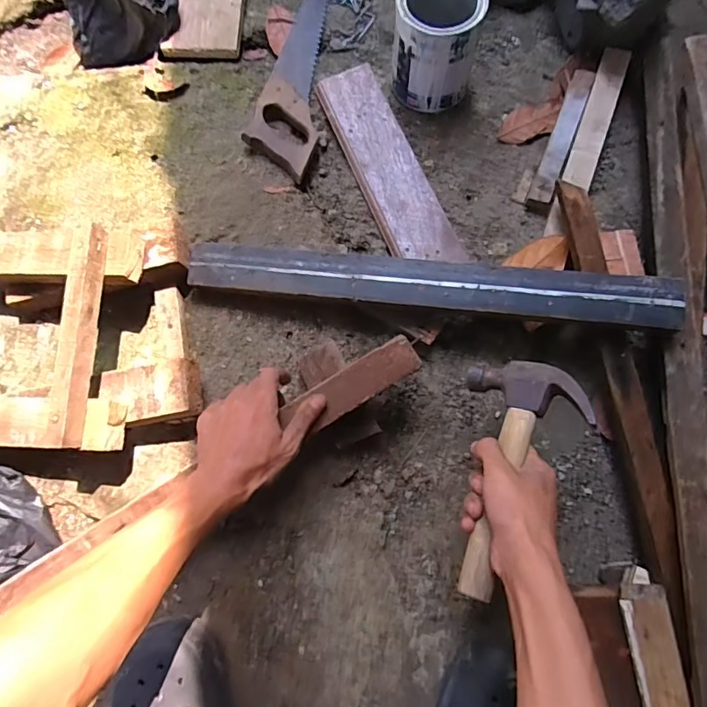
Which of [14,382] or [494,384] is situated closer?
[494,384]

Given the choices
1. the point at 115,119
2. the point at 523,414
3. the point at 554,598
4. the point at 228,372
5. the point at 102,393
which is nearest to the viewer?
the point at 554,598

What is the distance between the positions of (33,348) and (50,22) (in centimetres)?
55.1

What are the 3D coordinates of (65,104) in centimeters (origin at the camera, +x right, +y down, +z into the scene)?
(-41.5, -35.8, 70.4)

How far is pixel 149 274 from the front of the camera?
61.9 centimetres

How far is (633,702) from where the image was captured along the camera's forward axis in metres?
0.480

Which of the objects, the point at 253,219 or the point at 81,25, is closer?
the point at 253,219

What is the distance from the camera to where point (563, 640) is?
0.340 metres

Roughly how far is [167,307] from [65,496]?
0.838 ft

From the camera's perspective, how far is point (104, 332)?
0.625 m

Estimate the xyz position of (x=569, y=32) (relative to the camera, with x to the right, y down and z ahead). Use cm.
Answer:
(30.6, -45.4, 69.0)

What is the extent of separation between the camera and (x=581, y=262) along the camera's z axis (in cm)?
57.3

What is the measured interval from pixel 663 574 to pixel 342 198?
575mm

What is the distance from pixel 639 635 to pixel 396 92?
0.708 meters

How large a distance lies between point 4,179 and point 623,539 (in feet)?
3.001

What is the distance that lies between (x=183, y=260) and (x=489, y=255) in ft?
1.266

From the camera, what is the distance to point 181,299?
2.049 feet

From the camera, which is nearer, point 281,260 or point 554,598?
point 554,598

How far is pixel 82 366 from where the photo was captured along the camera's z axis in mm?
513

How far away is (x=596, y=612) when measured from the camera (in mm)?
501

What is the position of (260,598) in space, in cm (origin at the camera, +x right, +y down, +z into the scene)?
(-10.4, 27.5, 56.6)

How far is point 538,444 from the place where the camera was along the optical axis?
595mm

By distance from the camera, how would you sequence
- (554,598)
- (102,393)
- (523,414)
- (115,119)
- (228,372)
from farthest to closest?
(115,119), (228,372), (102,393), (523,414), (554,598)
